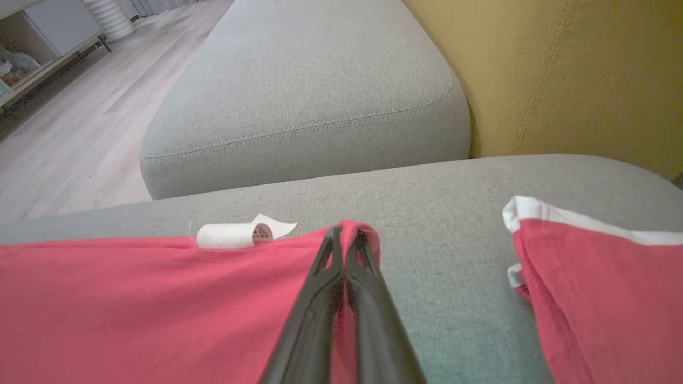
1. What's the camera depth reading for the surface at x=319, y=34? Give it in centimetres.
Its depth is about 53.8 centimeters.
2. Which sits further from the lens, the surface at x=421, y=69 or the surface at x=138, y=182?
I think the surface at x=138, y=182.
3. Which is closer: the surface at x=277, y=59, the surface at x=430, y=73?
The surface at x=430, y=73, by the look of it.
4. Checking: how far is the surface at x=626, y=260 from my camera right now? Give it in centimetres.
Somewhere near 12.2 centimeters.
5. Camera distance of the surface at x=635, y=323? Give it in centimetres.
The camera is 9.9 centimeters from the surface at x=635, y=323.
